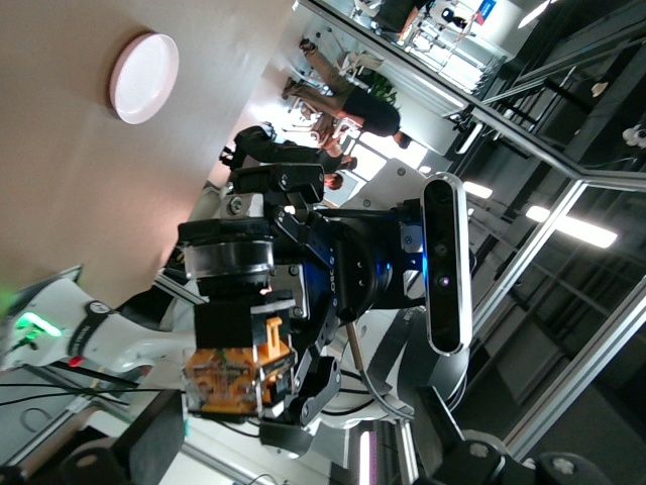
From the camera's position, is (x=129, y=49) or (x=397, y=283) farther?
(x=129, y=49)

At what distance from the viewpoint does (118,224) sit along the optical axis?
3.390 ft

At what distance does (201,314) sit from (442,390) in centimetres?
30.8

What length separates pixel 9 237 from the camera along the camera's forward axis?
2.221 ft

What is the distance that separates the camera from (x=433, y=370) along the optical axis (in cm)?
36.3

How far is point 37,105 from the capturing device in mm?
578

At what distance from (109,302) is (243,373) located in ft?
4.359

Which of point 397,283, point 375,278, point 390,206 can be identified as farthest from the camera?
point 390,206

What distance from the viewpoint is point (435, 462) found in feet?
0.383

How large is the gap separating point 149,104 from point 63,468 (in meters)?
0.852

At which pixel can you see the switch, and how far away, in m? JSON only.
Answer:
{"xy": [237, 368], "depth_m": 0.137}

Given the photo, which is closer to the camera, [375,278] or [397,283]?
[375,278]

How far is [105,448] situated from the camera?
4.23 inches

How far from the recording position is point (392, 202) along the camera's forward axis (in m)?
0.291

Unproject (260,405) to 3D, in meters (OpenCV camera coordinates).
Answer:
(-0.023, 0.055, 0.136)

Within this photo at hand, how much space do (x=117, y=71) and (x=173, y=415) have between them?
2.368 feet

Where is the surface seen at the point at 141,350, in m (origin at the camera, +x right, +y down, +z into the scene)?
(-0.419, 0.235, 0.884)

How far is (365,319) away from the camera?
381mm
